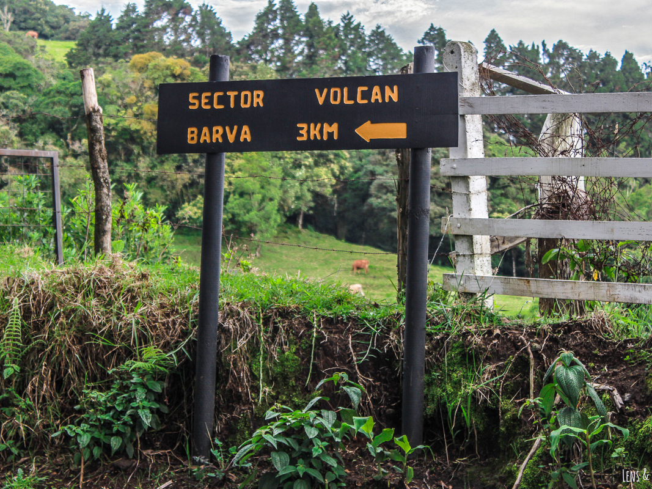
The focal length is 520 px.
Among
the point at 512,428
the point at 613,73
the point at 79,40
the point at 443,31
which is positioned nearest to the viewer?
the point at 512,428

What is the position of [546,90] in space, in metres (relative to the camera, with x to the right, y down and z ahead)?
(1.64, -1.15, 3.87)

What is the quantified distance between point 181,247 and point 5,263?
24.3 meters

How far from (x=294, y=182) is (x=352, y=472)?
29734 mm

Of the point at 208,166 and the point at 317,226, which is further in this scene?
the point at 317,226

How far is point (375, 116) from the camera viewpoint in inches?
101

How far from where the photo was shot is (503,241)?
3778 millimetres

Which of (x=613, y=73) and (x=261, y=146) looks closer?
(x=261, y=146)

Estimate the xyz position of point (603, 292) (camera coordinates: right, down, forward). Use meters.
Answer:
(1.49, 0.26, 2.80)

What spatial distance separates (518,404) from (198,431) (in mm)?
1677

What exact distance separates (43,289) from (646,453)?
3360 mm

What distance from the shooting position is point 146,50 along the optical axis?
1536 inches

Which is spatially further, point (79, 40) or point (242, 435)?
point (79, 40)

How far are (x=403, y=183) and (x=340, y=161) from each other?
26.0 metres

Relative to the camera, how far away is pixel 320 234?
35030 millimetres

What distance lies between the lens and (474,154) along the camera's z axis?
3.42 m

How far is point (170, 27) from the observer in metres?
41.4

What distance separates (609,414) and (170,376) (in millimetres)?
2313

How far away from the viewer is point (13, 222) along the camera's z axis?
542 cm

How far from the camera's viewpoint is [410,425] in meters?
2.65

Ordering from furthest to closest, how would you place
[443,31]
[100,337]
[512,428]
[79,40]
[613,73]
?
[79,40], [443,31], [613,73], [100,337], [512,428]

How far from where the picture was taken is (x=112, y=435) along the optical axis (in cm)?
285

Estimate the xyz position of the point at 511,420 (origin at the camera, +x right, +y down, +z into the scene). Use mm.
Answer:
(914, 868, 2561)
